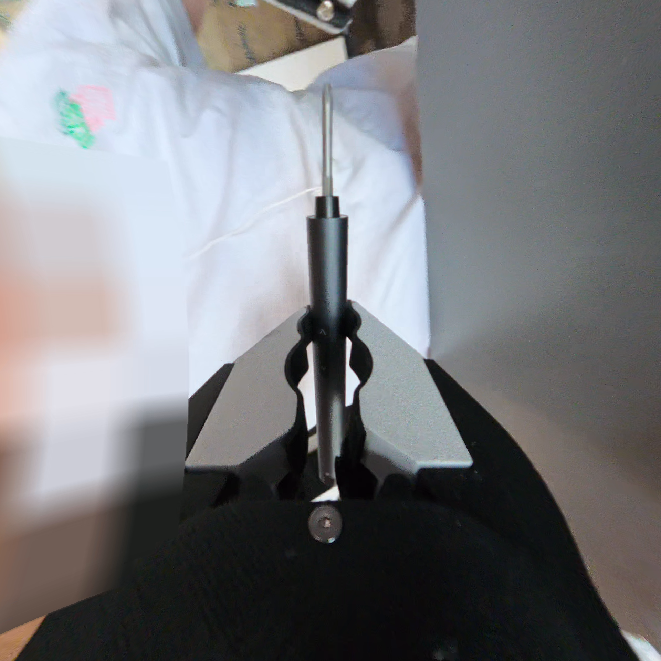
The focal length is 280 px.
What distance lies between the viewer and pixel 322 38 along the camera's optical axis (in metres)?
1.553

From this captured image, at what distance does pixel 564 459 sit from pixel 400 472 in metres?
0.200

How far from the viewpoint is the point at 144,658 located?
37 millimetres

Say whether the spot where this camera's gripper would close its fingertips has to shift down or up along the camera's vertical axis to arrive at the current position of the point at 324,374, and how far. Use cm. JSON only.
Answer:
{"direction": "down", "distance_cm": 3.4}

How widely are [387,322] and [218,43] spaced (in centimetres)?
216.6

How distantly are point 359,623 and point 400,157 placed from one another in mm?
230

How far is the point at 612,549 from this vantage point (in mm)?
187

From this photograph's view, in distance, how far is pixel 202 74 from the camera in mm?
229

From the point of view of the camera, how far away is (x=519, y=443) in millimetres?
227

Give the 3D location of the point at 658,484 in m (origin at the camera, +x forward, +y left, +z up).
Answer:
(0.138, -0.164, -0.077)

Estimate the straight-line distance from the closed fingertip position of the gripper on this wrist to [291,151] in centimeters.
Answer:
13.5

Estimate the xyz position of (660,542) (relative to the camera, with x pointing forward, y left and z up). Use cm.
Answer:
(15.2, -18.1, -11.6)

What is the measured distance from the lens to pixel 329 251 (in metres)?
0.105

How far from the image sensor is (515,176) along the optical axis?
13.0 centimetres

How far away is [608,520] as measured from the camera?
17.9cm

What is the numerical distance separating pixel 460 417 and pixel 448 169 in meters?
0.150

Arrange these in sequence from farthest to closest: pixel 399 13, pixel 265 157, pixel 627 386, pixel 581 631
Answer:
pixel 399 13 > pixel 265 157 > pixel 627 386 > pixel 581 631

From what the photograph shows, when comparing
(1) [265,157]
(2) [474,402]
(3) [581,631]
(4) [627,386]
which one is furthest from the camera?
(1) [265,157]

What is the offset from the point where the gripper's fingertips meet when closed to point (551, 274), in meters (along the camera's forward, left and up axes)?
(-0.016, -0.111, 0.015)

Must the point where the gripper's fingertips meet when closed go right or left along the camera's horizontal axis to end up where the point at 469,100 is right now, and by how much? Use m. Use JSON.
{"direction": "right", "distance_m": 0.068}

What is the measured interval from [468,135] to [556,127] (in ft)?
0.143

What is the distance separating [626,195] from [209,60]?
89.31 inches

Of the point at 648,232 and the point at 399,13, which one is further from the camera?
the point at 399,13

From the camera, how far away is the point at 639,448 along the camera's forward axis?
0.454 ft

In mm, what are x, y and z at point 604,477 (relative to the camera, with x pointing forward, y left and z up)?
(166, -164, -88)

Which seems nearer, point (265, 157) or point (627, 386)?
point (627, 386)

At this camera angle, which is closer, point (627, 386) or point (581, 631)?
point (581, 631)
